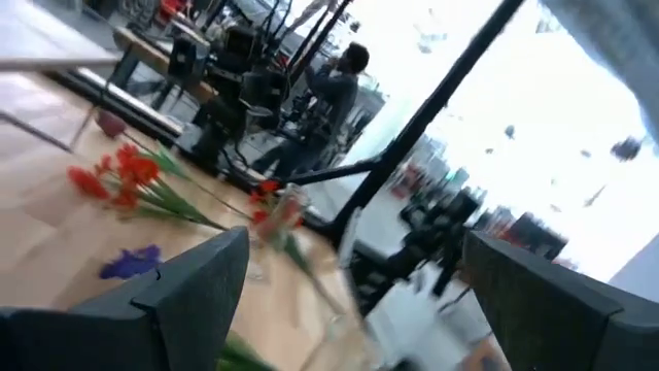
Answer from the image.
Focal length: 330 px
> Can you tell me the distance from the gripper's fingers to the bloom at (83,178)? Roughly is fine.
44 cm.
